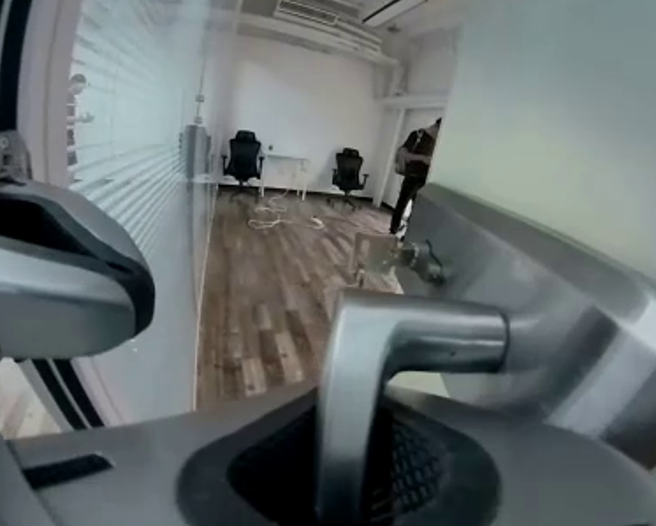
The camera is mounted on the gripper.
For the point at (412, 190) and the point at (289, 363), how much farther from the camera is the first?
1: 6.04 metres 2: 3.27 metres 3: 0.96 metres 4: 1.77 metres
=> 4
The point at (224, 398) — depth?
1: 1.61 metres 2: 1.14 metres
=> 2
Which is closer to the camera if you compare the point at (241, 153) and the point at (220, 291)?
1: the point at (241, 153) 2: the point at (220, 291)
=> 2
